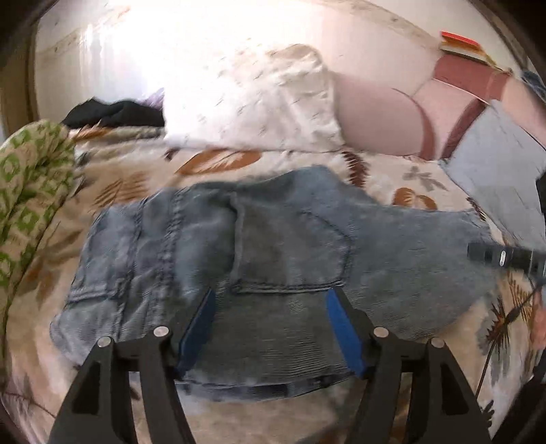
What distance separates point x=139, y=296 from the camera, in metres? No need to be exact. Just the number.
0.11

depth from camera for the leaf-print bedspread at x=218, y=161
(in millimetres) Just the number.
350

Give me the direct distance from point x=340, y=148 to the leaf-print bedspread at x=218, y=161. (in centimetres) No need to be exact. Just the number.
26

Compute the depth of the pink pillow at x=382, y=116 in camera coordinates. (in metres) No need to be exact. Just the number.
0.46

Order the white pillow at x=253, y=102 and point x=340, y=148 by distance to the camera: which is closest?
white pillow at x=253, y=102

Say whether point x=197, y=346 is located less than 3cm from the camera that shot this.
Nope.

